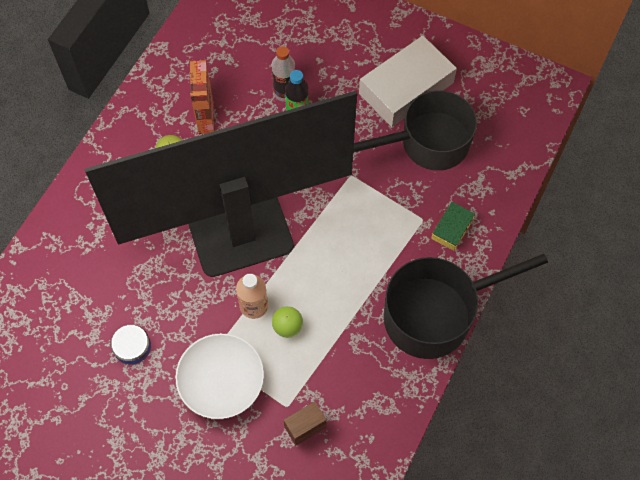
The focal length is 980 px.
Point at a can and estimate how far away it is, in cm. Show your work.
Position in the image: (130, 344)
Edges: (116, 330), (144, 357)
Size in the image = sqrt((144 - 116)^2 + (357 - 330)^2) = 39 px
Actual size ≈ 8.9 cm
Depth = focal length * actual size / size in the image = 980 * 8.9 / 39 = 223.6 cm
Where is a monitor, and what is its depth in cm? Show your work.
Position in the image: (229, 182)
Edges: (113, 233), (352, 164)
Size in the image = sqrt((352 - 113)^2 + (233 - 164)^2) = 249 px
Actual size ≈ 53.8 cm
Depth = focal length * actual size / size in the image = 980 * 53.8 / 249 = 211.7 cm
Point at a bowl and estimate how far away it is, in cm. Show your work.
Position in the image: (219, 376)
Edges: (189, 406), (250, 345)
Size in the image = sqrt((250 - 189)^2 + (406 - 345)^2) = 86 px
Actual size ≈ 18.4 cm
Depth = focal length * actual size / size in the image = 980 * 18.4 / 86 = 209.7 cm
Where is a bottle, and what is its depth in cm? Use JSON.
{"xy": [281, 71], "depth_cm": 234.2}
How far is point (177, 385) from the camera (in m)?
2.100
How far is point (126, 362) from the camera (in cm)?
215.6
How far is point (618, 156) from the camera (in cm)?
346.6
